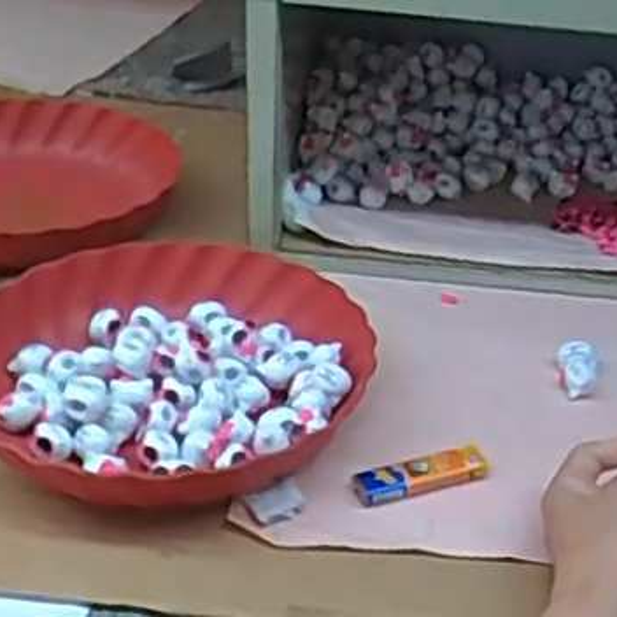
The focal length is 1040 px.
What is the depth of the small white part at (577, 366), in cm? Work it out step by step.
Edge pixels: (577, 340), (577, 399)
True size ~ 4.0 cm
Size in pixels = 399 - 340 = 59 px
Depth = focal length * true size / size in pixels = 1040 * 4.0 / 59 = 70.5 cm
